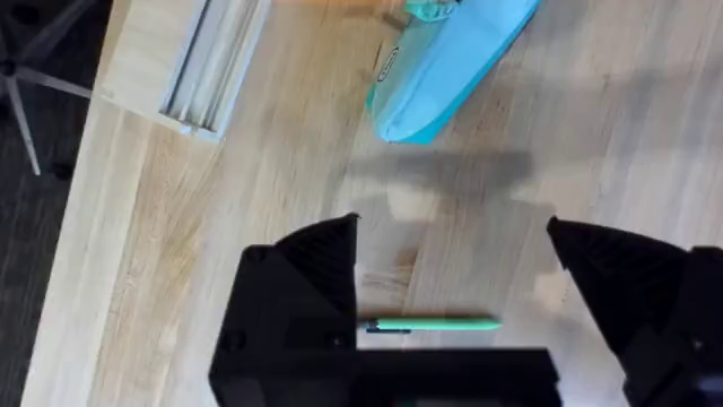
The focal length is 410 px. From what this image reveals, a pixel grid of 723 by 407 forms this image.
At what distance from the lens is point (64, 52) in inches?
57.31

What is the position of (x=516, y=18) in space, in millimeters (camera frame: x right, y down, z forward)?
(130, -156, 339)

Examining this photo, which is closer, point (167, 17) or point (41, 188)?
point (167, 17)

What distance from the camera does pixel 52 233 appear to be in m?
1.49

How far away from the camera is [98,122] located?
0.48m

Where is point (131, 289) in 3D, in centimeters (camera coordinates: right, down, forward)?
(-25.9, 9.4, 47.0)

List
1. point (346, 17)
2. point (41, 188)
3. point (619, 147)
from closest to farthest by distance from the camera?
point (619, 147)
point (346, 17)
point (41, 188)

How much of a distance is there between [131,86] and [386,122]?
0.26 metres

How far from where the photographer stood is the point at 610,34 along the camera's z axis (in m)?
0.37

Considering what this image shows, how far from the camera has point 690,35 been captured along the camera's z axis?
363mm

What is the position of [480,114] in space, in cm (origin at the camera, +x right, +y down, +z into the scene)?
(11.8, -8.9, 39.6)

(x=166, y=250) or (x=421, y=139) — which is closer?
(x=421, y=139)

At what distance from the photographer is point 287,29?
432mm

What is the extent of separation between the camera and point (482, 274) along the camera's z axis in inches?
15.58

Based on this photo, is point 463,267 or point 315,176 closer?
point 463,267

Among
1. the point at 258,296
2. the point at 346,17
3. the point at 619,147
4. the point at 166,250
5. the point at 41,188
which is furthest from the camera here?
the point at 41,188

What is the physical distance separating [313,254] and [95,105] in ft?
1.49

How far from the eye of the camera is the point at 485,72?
0.37 m

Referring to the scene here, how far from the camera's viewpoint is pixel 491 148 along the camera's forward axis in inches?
15.49

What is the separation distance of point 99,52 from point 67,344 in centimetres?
130.9

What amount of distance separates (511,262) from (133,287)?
0.41m

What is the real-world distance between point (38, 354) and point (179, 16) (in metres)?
0.43

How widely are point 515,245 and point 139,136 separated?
0.42 m
